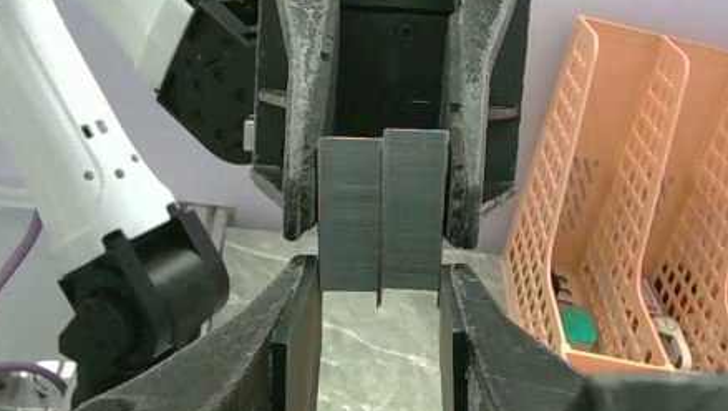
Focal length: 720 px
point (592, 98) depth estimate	67.6 cm
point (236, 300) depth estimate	64.1 cm
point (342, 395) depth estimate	55.9 cm
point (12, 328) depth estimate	57.0 cm
